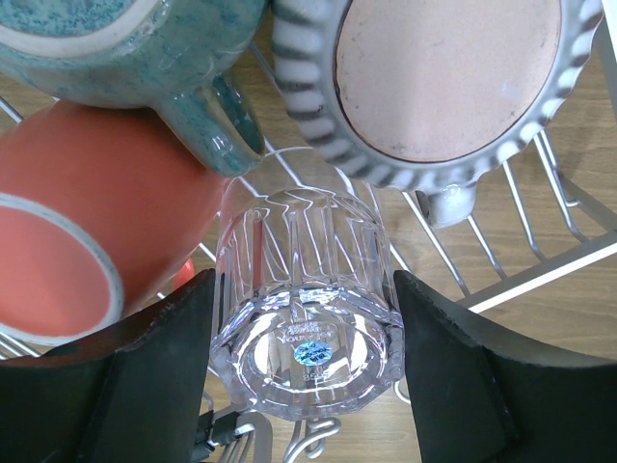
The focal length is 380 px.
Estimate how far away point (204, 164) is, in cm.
13.9
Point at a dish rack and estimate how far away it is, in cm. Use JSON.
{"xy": [571, 197], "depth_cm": 24.0}
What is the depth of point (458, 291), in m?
0.305
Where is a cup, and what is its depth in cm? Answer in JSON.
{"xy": [307, 342], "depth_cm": 12.0}
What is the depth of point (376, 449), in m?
0.422
